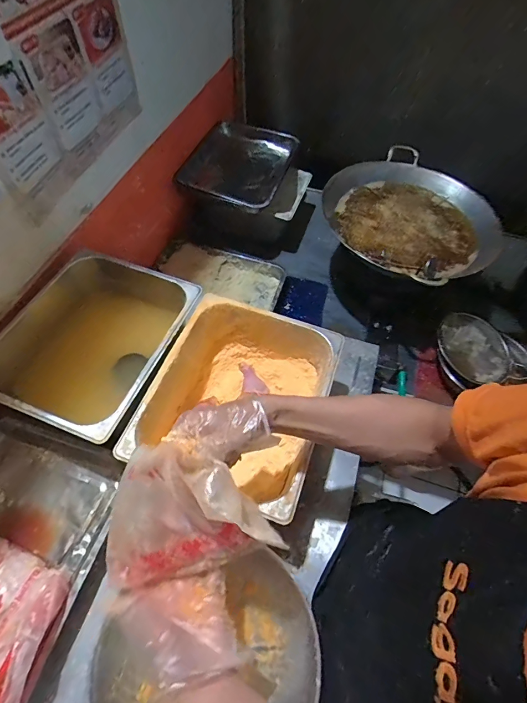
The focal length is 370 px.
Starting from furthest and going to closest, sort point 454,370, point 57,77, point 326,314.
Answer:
point 326,314, point 454,370, point 57,77

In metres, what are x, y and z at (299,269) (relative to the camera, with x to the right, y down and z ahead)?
(0.113, -0.257, 1.162)

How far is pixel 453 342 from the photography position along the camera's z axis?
3.227 feet

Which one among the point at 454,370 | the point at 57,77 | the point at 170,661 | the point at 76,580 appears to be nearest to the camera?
the point at 170,661

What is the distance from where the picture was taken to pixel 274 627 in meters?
0.52

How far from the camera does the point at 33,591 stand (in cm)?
49.7

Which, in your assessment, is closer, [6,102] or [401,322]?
[6,102]

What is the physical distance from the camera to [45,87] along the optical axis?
587 mm

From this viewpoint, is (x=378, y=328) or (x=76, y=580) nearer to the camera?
(x=76, y=580)

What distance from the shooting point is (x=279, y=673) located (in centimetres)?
48.7

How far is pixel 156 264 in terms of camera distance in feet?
3.40

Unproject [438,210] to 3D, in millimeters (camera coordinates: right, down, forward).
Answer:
(473, -381, 1001)

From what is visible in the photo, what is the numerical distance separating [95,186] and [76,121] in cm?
11.9

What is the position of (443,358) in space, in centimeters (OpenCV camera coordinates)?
(46.1, 1.7, 95.1)

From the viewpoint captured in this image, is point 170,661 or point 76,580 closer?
point 170,661

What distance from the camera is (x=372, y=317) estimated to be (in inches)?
45.50

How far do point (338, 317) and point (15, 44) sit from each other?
0.85 meters

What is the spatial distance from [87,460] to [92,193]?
526mm

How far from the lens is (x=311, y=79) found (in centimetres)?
87.9

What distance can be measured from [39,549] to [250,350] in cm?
47.2

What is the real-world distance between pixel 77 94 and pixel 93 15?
0.437 ft

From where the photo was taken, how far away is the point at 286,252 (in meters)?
1.16

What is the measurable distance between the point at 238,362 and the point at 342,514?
33.2 cm
